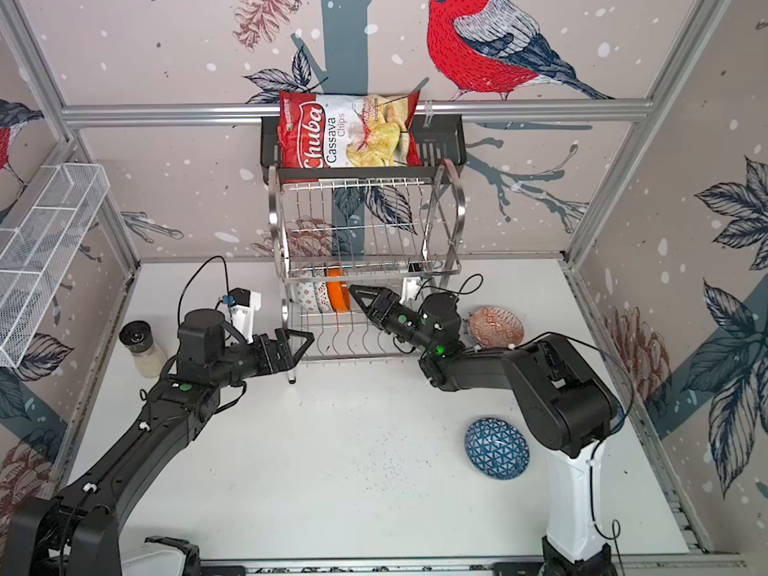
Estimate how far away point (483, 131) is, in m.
1.032
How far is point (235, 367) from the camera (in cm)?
70.9
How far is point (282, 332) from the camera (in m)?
0.731
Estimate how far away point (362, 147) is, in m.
0.911
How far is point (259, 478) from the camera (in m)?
0.880
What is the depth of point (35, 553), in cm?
41.2
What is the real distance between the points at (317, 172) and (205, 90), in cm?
28.7
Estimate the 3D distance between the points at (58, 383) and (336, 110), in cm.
78.5
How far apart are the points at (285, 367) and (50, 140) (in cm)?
72.2
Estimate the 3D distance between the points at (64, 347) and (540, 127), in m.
1.139
